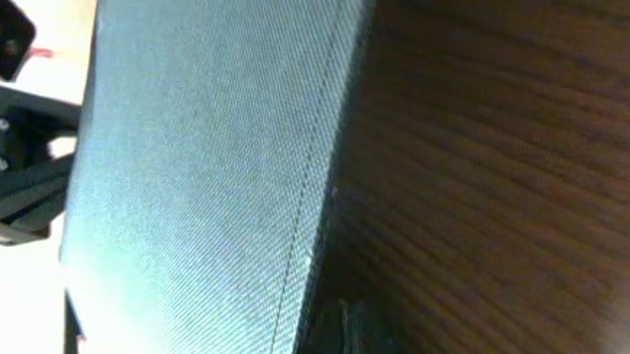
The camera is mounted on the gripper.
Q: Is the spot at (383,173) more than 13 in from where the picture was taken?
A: no
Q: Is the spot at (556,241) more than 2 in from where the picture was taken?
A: yes
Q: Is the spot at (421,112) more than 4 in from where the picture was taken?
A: yes
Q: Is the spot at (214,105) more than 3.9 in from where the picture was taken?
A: yes
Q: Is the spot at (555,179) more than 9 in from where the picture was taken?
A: no
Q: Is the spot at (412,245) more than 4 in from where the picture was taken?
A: yes
